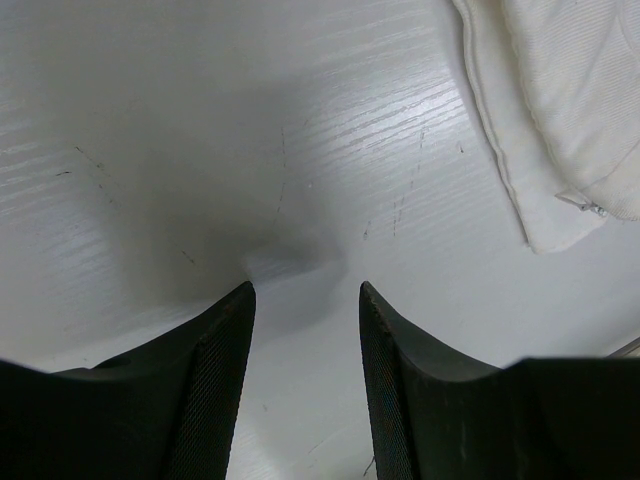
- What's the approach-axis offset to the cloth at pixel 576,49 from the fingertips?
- Roughly 4.8 cm ahead of the tips.
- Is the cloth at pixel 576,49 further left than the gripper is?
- No
